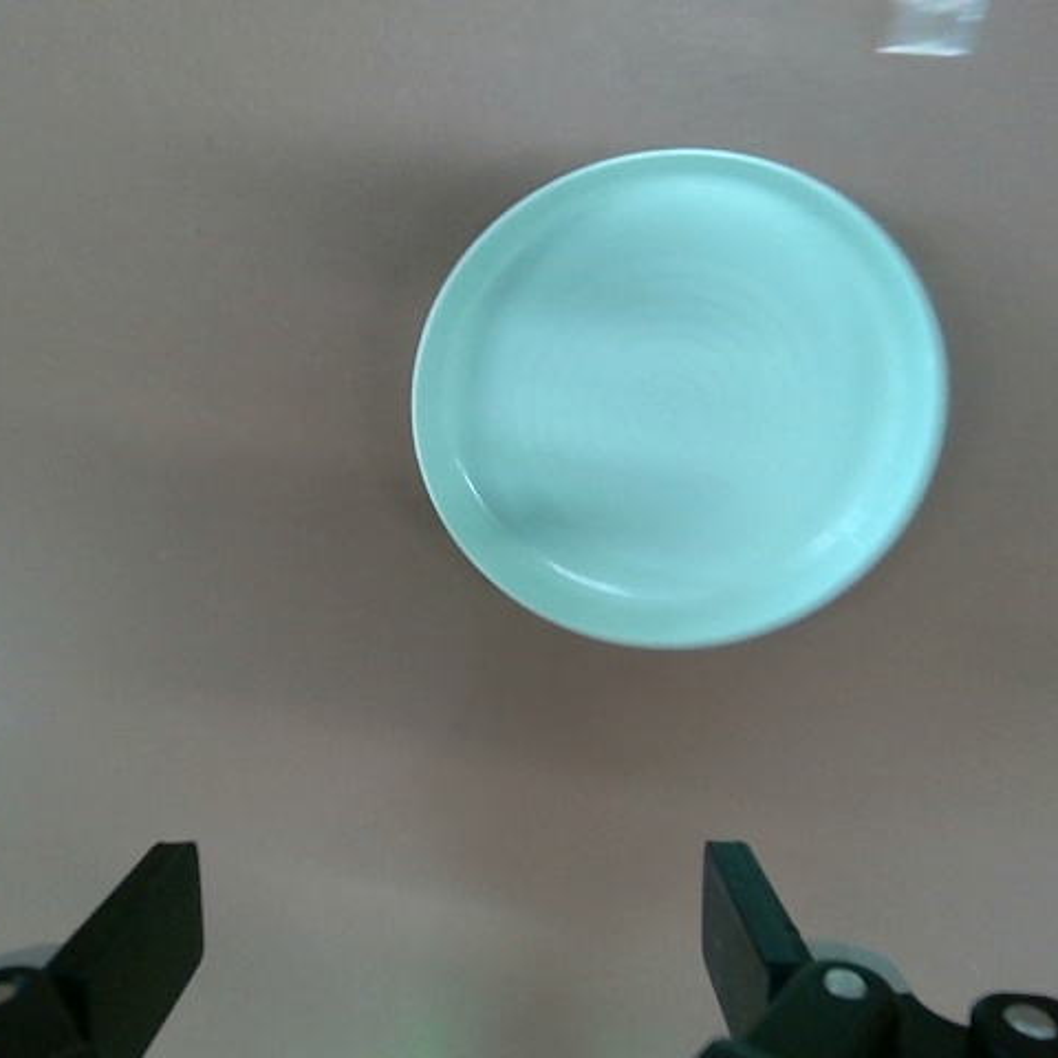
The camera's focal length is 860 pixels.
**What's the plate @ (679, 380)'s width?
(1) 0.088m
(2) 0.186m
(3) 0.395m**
(2)

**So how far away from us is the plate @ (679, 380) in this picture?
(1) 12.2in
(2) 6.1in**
(1)

